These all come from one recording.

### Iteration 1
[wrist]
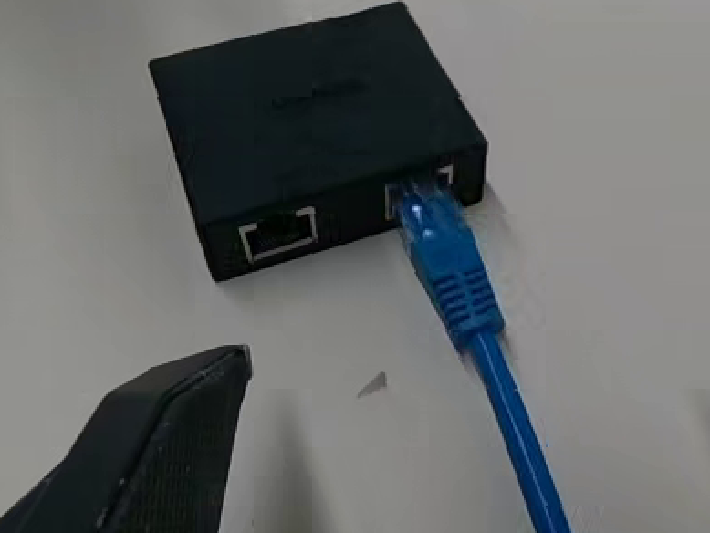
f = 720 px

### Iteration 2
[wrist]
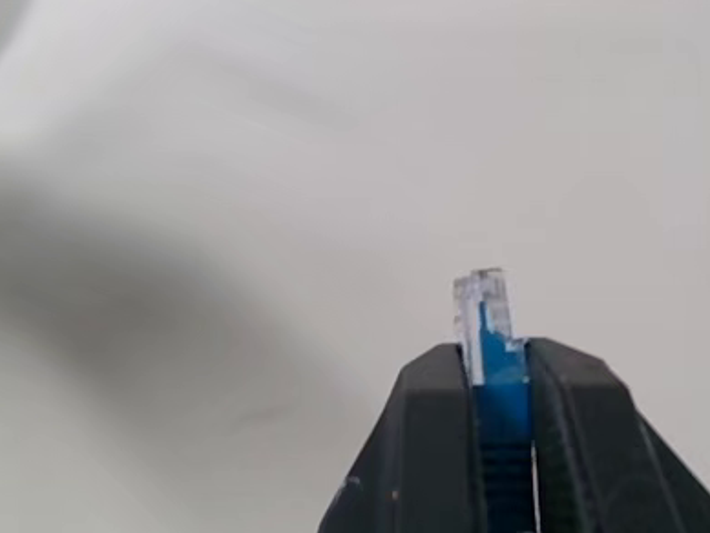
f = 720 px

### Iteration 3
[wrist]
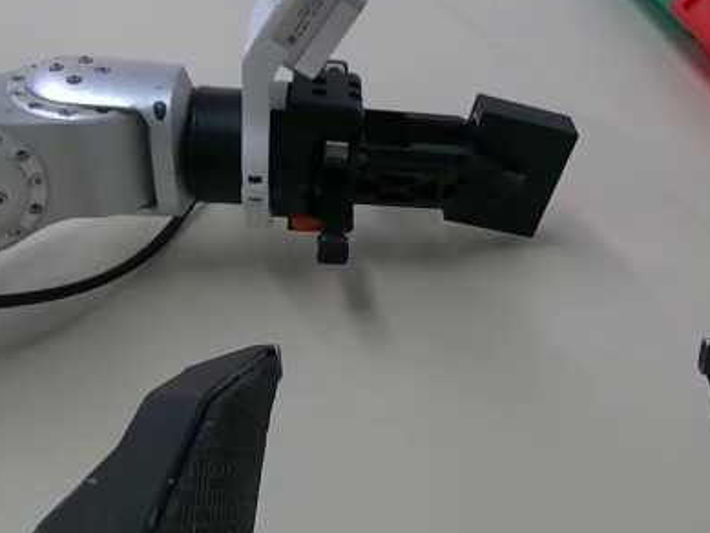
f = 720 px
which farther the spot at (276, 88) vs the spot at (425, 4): the spot at (425, 4)
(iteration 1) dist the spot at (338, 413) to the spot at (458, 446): 2.2 cm
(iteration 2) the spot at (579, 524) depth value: 6.2 cm
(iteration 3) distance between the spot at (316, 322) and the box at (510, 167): 10.3 cm
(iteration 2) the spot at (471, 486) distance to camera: 6.4 cm
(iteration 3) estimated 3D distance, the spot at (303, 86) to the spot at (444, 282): 10.2 cm
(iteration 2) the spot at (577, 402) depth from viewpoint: 7.3 cm
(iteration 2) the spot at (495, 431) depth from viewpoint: 8.4 cm
